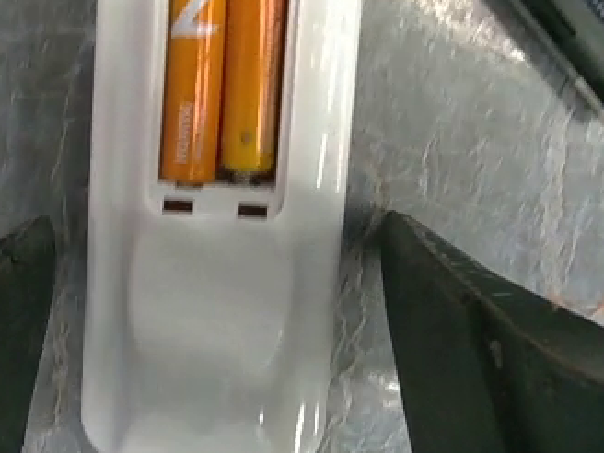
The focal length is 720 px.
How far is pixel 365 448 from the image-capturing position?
0.550ft

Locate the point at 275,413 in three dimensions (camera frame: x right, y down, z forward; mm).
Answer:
(-5, 35, 143)

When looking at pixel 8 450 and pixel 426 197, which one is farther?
pixel 426 197

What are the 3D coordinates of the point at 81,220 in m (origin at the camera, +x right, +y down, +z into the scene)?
(-0.046, -0.001, 0.149)

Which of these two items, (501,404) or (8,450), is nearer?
(501,404)

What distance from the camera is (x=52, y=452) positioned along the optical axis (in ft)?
0.530

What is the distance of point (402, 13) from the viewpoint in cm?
14.5

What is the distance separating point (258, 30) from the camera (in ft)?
0.407

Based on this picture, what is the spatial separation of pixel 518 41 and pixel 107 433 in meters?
0.113

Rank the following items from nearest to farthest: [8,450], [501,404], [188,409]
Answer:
1. [501,404]
2. [8,450]
3. [188,409]

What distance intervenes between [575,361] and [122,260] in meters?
0.081

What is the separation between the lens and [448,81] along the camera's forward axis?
0.149 m

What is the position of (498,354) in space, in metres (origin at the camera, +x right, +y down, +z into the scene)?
(0.024, 0.015, 0.093)

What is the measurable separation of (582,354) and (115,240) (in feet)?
0.269

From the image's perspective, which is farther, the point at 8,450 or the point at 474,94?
the point at 474,94

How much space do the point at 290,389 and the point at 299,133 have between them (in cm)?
4.9

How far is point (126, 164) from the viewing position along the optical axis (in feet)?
0.422

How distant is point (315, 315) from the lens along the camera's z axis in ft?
0.456

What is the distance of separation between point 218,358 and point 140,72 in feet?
0.181

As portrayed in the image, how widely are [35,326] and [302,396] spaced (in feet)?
0.172

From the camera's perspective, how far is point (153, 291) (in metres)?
0.134

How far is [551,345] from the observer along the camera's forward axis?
8.9cm

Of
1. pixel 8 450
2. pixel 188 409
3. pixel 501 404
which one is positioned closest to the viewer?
pixel 501 404
